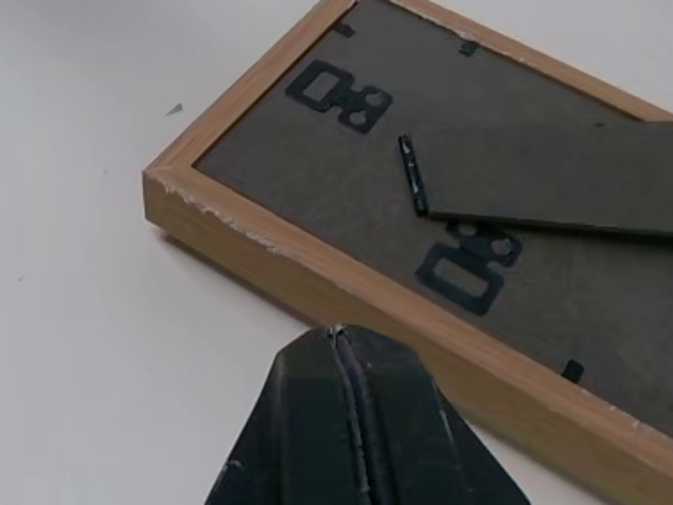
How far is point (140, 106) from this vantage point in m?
0.229

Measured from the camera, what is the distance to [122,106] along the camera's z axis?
227 millimetres

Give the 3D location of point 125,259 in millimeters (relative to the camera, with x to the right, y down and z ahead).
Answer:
(-59, 2, 194)

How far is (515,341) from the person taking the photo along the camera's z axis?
0.575 ft

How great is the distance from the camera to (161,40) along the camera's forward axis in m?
0.248

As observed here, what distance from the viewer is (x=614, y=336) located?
0.597 ft

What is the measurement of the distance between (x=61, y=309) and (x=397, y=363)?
0.419ft

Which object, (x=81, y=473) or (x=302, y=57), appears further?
(x=302, y=57)

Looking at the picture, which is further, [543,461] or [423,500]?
[543,461]

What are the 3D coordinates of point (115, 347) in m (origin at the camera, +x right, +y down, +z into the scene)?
(-0.058, 0.025, 0.178)

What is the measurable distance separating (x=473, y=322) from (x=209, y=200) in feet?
0.239

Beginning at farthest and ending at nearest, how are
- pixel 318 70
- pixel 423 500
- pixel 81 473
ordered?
pixel 318 70, pixel 81 473, pixel 423 500

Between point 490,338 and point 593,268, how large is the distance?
0.040m

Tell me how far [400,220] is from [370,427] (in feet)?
0.406

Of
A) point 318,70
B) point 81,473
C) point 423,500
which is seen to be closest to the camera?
point 423,500

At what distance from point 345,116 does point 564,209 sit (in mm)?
67

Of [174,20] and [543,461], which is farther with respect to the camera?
[174,20]

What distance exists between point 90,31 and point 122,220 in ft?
0.273

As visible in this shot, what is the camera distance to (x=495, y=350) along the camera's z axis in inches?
6.80

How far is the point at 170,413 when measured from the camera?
0.171m

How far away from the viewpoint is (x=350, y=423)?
0.071 m

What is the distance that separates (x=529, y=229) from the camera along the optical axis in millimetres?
197

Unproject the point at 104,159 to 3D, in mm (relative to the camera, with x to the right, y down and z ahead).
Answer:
(-71, -29, 213)
